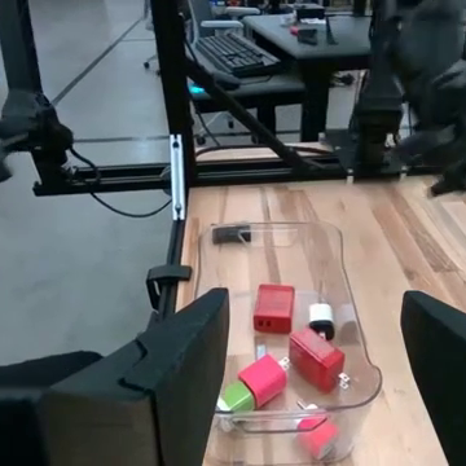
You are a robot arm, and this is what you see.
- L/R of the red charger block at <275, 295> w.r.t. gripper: left
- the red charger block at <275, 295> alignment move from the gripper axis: left: 0.013 m, down: 0.199 m
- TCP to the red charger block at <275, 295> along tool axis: 0.370 m
